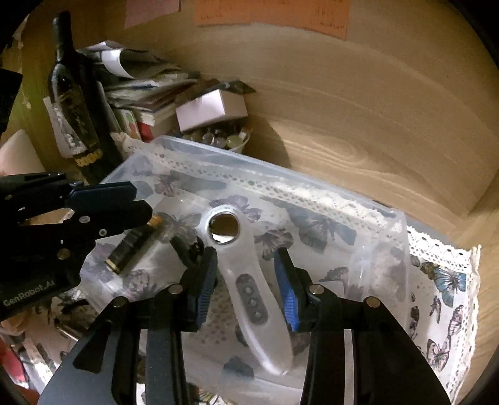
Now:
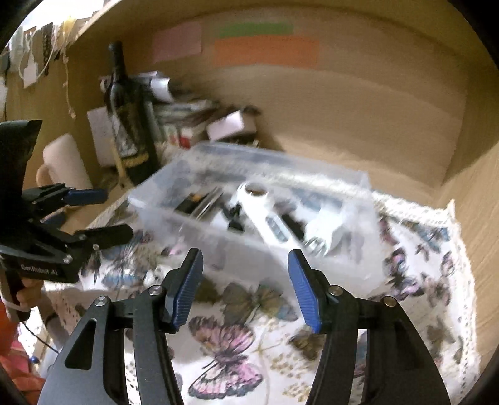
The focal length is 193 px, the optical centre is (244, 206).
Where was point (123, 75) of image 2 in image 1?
[68, 52]
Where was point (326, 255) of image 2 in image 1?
hidden
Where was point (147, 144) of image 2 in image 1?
[99, 138]
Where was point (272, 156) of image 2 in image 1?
[261, 165]
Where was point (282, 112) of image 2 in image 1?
[285, 92]
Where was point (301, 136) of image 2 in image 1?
[310, 129]
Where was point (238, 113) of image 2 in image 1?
[219, 93]
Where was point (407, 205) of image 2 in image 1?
[431, 242]
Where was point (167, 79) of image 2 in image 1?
[118, 51]
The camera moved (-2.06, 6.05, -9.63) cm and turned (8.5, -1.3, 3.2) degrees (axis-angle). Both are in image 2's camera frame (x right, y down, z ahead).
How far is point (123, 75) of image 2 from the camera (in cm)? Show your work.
Match in image 1: (68, 52)
Lens distortion: too large to triangulate
Depth by eye ≈ 22.4 cm
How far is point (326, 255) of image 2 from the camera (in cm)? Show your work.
Match in image 1: hidden, so can't triangulate
Depth by eye ≈ 21.0 cm
